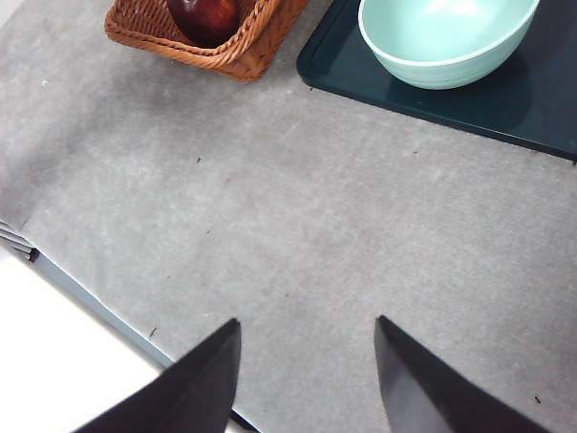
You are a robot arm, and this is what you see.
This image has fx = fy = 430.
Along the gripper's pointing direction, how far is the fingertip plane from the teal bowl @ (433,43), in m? 0.276 m.
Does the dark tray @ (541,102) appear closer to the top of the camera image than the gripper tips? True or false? True.
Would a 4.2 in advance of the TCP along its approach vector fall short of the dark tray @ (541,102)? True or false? True.
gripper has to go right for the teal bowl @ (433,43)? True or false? True.
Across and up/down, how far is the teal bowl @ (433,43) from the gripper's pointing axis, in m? Right: 0.103 m and up: 0.085 m.
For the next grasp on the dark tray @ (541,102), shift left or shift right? Right.
